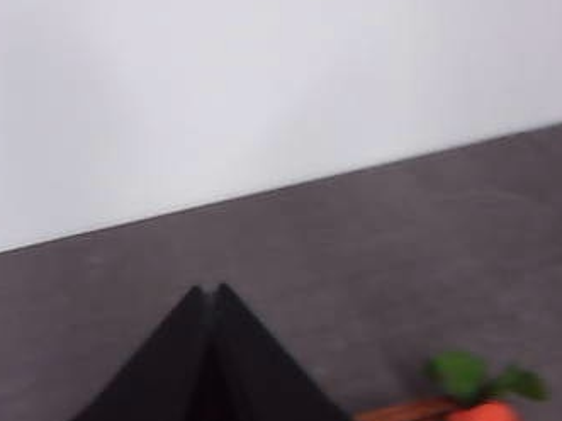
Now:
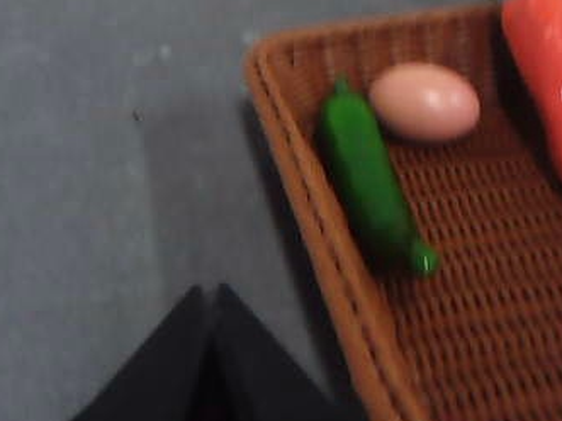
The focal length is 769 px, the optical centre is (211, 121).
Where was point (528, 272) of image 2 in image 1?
out of view
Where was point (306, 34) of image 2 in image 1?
out of view
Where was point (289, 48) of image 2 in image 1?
out of view
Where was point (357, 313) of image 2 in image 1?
out of view
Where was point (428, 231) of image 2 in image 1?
out of view
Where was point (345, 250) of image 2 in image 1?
out of view
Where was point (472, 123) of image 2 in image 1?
out of view
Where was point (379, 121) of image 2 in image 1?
out of view
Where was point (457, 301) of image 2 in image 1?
out of view
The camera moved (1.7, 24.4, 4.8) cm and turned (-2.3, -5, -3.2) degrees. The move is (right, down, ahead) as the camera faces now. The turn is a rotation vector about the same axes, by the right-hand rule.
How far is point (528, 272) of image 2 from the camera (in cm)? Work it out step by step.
Match in image 1: out of view, so can't triangulate
Depth by eye ≈ 35.3 cm
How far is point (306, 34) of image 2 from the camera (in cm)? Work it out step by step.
Match in image 1: out of view, so can't triangulate
Depth by eye ≈ 44.9 cm
